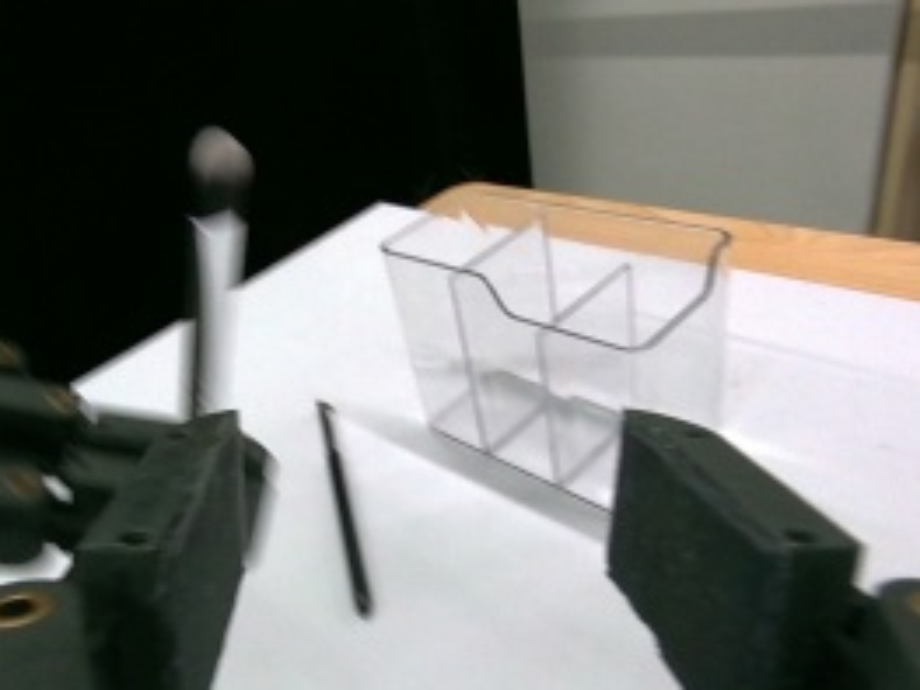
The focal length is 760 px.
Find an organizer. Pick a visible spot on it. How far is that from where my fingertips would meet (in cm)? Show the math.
Where the fingertips would meet: pixel (422, 464), depth ≈ 11.2 cm
Organizer: pixel (557, 295), depth ≈ 33.4 cm
Ahead = object depth - fingertip depth = 33.4 - 11.2 = 22.2 cm
Right of the fingertips ≈ 7.7 cm
Down from the fingertips ≈ -6.1 cm
Total distance = sqrt(ahead^2 + right^2 + down^2) = sqrt(22.2^2 + 7.7^2 + (-6.1)^2) = 24.3 cm
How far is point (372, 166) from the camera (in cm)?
135.4
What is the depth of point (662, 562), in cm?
8.6
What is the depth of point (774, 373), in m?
0.353
